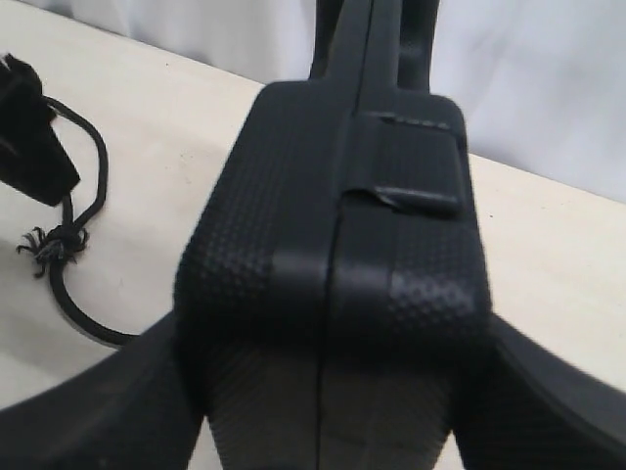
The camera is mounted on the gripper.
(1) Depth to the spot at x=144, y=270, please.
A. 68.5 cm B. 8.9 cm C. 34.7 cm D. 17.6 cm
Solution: C
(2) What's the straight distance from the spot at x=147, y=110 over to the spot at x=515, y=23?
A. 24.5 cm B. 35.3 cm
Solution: B
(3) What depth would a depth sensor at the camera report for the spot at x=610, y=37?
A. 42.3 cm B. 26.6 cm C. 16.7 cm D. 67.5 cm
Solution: A
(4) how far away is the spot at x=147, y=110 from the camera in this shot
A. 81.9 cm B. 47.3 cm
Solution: B
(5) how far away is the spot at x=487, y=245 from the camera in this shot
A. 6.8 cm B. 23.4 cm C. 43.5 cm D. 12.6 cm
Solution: C
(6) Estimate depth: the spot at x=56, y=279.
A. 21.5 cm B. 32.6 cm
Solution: B
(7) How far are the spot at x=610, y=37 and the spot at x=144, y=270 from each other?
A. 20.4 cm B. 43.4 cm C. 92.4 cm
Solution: B
